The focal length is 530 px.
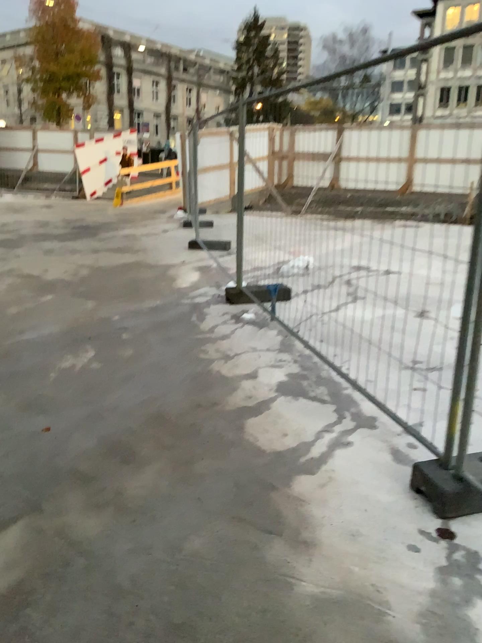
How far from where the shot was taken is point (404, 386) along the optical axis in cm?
345

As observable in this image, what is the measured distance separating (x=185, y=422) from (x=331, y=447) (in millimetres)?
838

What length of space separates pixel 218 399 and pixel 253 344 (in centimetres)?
100

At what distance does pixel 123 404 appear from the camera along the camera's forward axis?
3.26 meters

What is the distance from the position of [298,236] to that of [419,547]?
95.3 inches

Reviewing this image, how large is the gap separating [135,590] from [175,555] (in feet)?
0.69

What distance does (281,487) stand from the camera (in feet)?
8.09

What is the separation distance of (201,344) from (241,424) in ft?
4.33

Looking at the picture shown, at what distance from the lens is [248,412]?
3.20 meters

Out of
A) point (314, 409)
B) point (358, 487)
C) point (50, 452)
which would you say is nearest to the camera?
point (358, 487)

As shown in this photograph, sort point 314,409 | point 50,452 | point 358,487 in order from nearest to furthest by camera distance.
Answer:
1. point 358,487
2. point 50,452
3. point 314,409

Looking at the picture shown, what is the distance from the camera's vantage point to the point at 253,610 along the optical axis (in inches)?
70.4

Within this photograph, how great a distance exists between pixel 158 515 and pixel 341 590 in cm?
81

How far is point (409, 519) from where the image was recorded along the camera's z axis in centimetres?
224

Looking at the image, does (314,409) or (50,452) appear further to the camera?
(314,409)

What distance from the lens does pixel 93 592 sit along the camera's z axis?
1.86 m

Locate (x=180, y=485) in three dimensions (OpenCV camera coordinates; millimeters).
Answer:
(-276, 792, 2479)

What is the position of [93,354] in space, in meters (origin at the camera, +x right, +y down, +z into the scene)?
(-1.12, 0.30, 4.07)

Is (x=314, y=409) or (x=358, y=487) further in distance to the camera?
(x=314, y=409)

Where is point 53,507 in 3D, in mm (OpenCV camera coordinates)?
(-810, 834, 2305)

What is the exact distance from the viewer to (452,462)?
234cm

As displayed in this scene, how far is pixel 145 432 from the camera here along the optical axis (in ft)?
9.66
